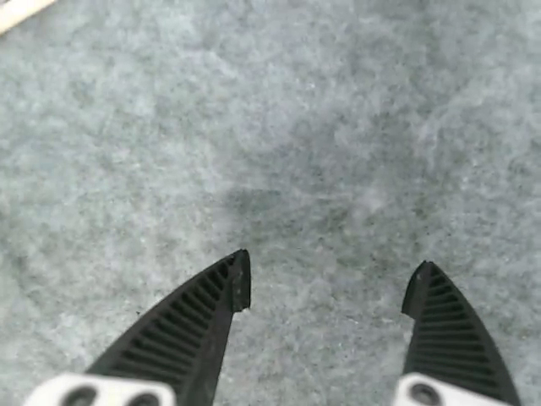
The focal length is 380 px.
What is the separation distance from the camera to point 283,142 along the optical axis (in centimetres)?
12.2

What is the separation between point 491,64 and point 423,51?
0.83 inches

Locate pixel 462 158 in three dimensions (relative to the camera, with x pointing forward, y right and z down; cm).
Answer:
(12.2, 5.9, -1.4)

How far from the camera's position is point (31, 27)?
0.383 feet

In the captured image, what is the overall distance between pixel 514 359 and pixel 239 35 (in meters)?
0.141

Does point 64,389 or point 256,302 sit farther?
point 256,302

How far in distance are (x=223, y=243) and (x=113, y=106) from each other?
0.055 metres

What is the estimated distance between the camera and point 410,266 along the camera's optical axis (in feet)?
0.419

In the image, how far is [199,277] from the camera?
10.5 centimetres

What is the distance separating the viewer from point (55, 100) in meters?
0.120

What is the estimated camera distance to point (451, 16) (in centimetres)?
11.5

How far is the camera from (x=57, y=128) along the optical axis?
12.2 cm

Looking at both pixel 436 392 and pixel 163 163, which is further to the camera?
pixel 163 163

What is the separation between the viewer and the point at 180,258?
0.420 feet

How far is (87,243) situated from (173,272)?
30mm

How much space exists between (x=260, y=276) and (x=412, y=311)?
0.161ft

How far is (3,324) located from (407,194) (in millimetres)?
145

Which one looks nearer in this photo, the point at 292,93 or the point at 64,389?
the point at 64,389

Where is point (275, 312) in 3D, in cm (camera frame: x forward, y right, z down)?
(13.1, -0.1, 3.7)

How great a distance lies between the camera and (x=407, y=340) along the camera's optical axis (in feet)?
0.432

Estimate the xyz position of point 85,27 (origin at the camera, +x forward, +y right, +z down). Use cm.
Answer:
(11.7, -5.9, -5.4)
